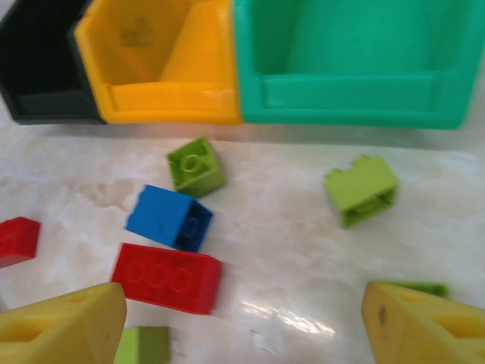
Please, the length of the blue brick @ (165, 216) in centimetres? 4.8 centimetres.
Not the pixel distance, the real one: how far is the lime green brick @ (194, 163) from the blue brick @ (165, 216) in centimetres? 4.6 centimetres.
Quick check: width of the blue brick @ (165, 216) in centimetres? 3.1 centimetres.
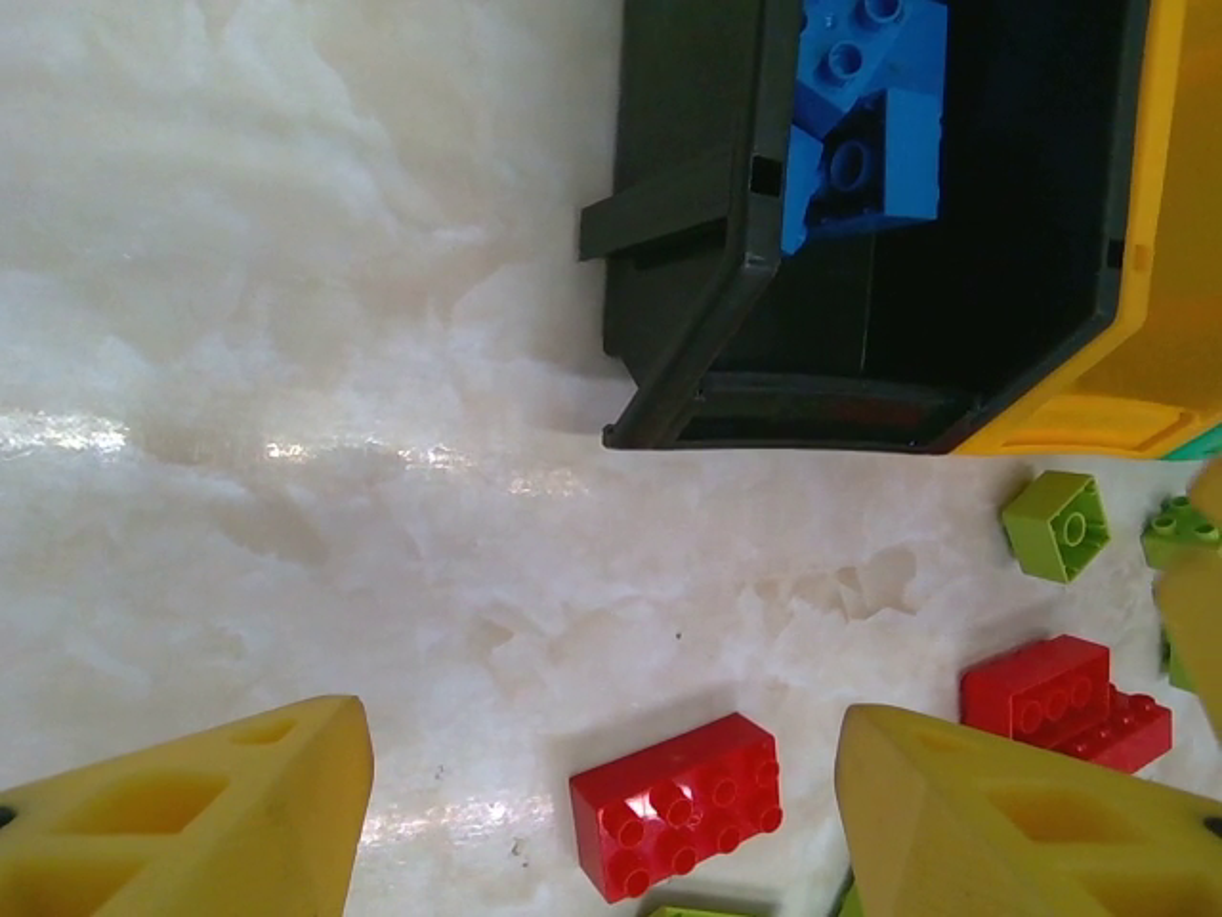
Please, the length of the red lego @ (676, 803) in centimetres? 6.5 centimetres.
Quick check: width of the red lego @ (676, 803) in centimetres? 3.5 centimetres.
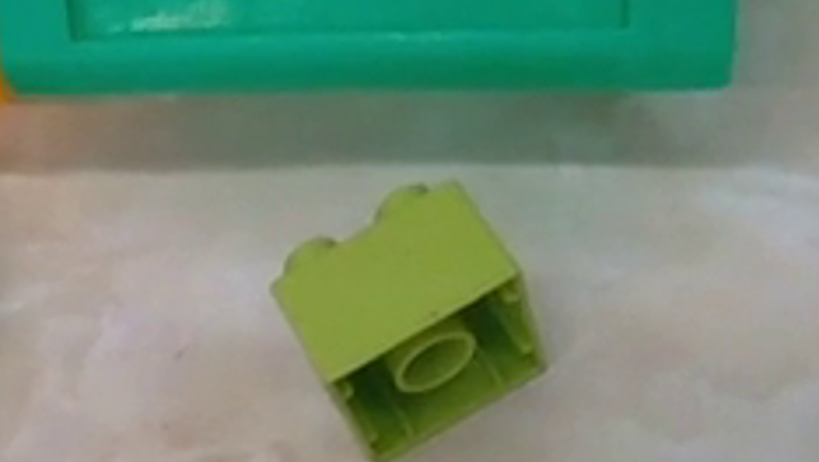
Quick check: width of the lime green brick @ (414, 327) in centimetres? 3.1 centimetres.
